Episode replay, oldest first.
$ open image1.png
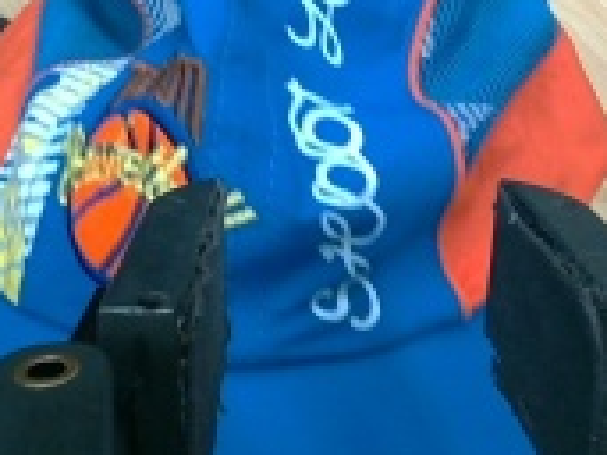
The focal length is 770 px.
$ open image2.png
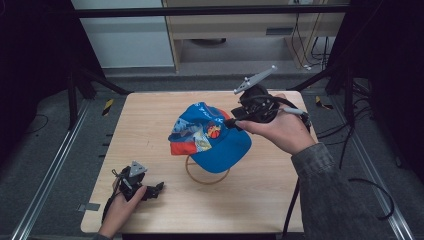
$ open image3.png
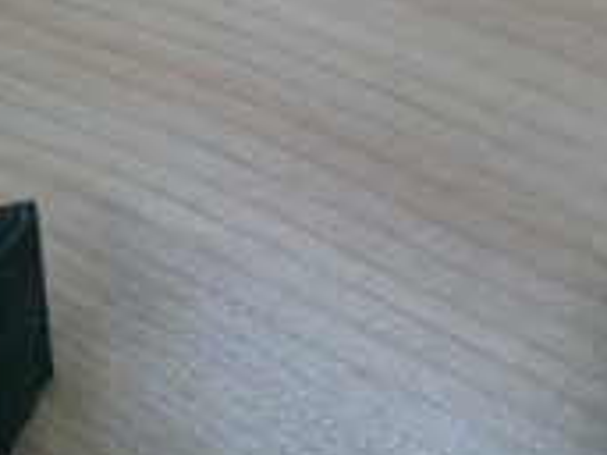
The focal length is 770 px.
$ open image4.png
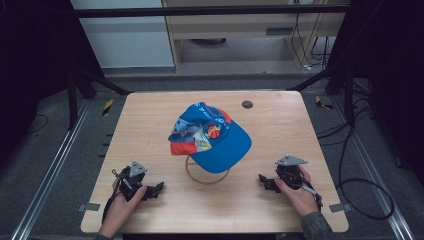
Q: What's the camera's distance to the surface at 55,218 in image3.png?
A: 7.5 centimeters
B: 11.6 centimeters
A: B: 11.6 centimeters
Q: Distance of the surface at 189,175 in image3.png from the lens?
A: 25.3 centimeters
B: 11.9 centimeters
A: B: 11.9 centimeters
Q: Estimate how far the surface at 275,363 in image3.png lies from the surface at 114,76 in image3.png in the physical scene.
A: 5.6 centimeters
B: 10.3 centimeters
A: A: 5.6 centimeters
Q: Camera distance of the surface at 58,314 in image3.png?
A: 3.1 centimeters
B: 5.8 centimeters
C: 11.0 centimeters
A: C: 11.0 centimeters
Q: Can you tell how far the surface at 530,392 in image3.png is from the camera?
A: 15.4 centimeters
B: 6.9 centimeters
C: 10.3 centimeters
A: C: 10.3 centimeters
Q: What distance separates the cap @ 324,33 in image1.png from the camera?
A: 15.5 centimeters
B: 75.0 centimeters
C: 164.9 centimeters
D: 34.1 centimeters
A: A: 15.5 centimeters
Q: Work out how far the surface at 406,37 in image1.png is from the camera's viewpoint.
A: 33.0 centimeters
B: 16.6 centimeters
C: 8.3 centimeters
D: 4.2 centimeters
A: B: 16.6 centimeters
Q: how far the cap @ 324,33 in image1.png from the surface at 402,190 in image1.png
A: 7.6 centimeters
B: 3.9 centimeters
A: B: 3.9 centimeters
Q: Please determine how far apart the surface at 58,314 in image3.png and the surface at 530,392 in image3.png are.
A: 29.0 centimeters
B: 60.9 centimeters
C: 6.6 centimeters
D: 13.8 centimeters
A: C: 6.6 centimeters
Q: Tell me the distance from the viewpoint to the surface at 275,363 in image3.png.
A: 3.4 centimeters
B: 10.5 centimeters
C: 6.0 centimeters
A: B: 10.5 centimeters
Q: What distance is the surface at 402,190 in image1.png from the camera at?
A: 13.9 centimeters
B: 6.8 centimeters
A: A: 13.9 centimeters
